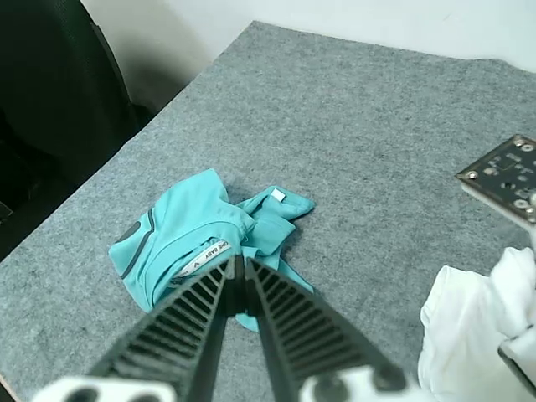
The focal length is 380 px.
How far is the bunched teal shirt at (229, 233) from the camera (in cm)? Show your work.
Actual size ≈ 17.4 cm
Endpoints: (110, 248), (294, 226)
Apparent size = √((294 − 110)² + (248 − 226)²) = 185 px
Depth = focal length × actual size ÷ apparent size = 380 × 17.4 ÷ 185 = 35.7 cm
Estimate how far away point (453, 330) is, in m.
0.283
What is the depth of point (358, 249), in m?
0.359
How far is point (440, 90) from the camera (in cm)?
46.0
